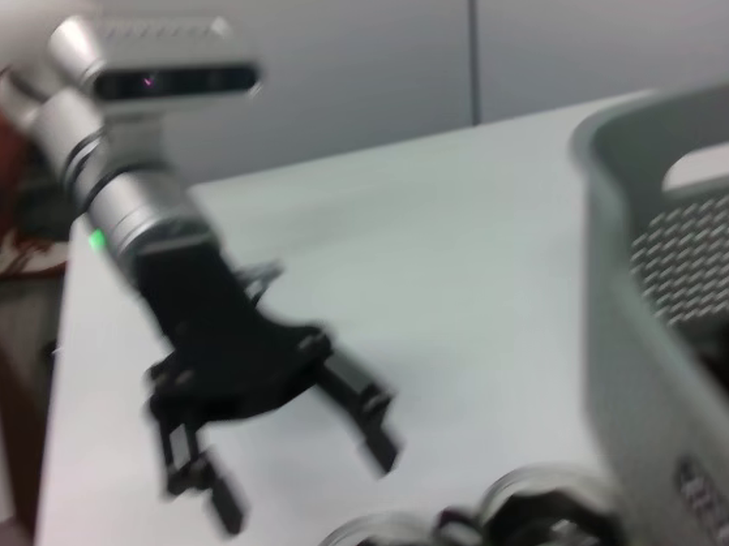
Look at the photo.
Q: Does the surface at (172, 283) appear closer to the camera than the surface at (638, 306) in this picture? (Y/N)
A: N
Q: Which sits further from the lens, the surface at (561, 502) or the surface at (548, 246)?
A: the surface at (548, 246)
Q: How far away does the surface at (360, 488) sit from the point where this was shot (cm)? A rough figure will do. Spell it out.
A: forty-seven centimetres
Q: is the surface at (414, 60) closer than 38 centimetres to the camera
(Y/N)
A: N
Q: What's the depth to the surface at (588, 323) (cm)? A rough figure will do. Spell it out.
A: forty-one centimetres
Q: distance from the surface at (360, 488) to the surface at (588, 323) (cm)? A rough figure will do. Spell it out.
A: sixteen centimetres
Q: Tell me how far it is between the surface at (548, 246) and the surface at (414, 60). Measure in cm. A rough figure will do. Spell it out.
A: thirty centimetres
